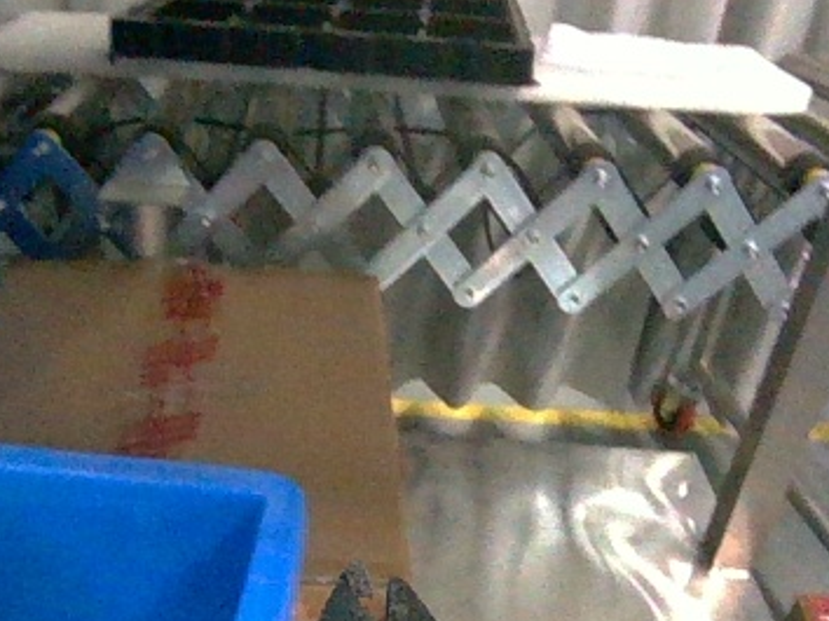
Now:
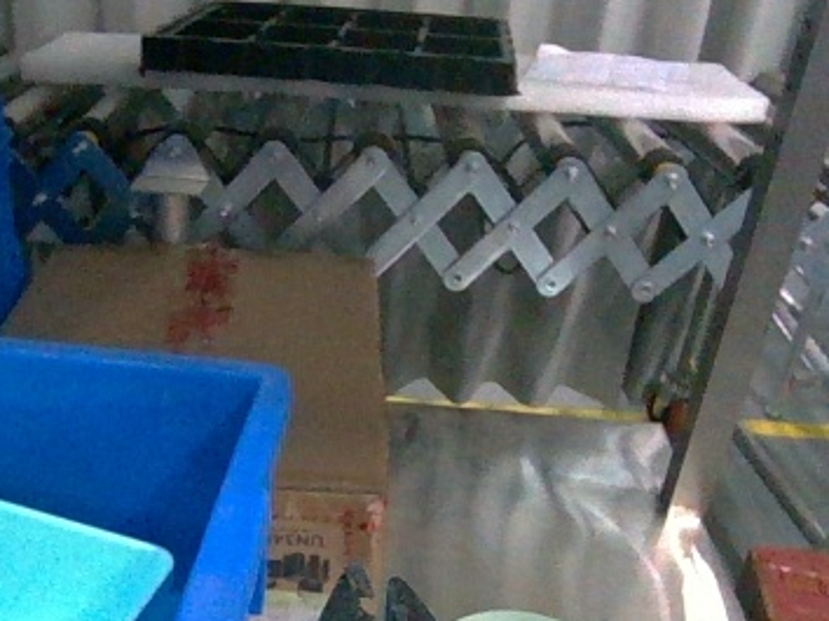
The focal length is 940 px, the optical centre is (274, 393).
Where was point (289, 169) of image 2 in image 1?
[280, 173]
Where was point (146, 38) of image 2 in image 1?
[115, 21]
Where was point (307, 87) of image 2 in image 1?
[298, 76]
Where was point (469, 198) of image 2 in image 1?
[483, 203]
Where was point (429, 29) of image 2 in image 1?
[431, 8]
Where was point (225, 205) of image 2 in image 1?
[208, 213]
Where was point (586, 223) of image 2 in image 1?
[614, 231]
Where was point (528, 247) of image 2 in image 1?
[548, 258]
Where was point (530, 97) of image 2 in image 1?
[546, 86]
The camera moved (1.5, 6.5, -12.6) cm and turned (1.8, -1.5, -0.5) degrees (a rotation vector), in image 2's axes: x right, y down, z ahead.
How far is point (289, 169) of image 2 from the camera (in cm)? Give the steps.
Match in image 1: (280, 173)
Lens distortion: small
With the camera's turn undone = (280, 173) rotated by (-1.8, 1.5, 0.5) degrees = (306, 204)
Parallax in y = 204 - 169 = 35 px
Pixels from centre = 204 - 393 = -189 px
Depth = (focal length × move down - pixels from centre × move ahead) / parallax = (940 × 6.5 - (-189) × (-12.6)) / 35 = (6110 - 2381.4) / 35 = 3728.6 / 35 = 106.5 cm
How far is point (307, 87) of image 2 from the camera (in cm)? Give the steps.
Match in image 1: (298, 76)
Lens distortion: small
With the camera's turn undone = (298, 76) rotated by (-1.8, 1.5, 0.5) degrees = (325, 109)
Parallax in y = 109 - 87 = 22 px
Pixels from centre = 109 - 393 = -284 px
Depth = (focal length × move down - pixels from centre × move ahead) / parallax = (940 × 6.5 - (-284) × (-12.6)) / 22 = (6110 - 3578.4) / 22 = 2531.6 / 22 = 115.1 cm
